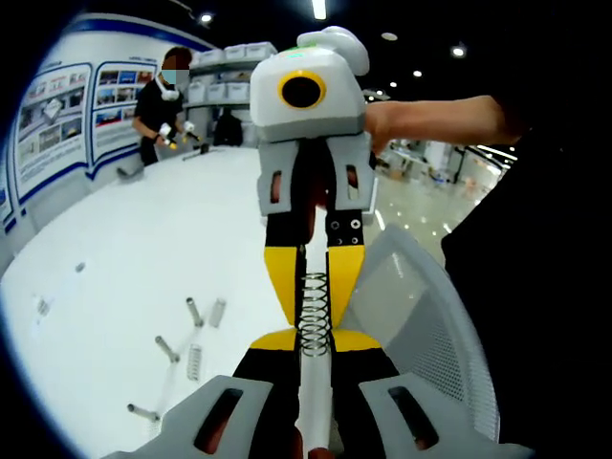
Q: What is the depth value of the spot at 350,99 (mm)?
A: Approx. 102 mm.
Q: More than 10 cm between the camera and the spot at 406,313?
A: Yes.
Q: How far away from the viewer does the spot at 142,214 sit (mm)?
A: Approx. 482 mm.
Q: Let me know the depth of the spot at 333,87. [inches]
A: Approx. 3.7 in.
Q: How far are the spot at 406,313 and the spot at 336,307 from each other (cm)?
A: Approx. 19.8 cm.
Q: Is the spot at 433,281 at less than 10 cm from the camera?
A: No.
